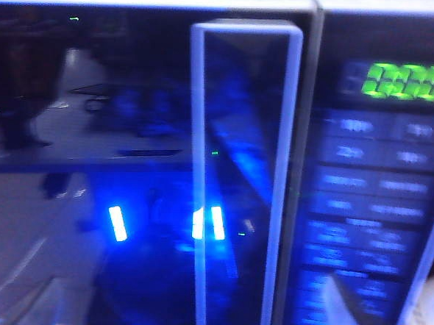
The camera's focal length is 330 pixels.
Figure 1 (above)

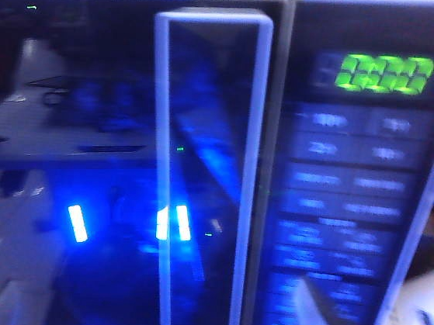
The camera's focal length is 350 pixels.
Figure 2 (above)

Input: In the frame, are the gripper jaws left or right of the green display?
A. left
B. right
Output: A
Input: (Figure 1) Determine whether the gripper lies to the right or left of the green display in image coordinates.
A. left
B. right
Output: A
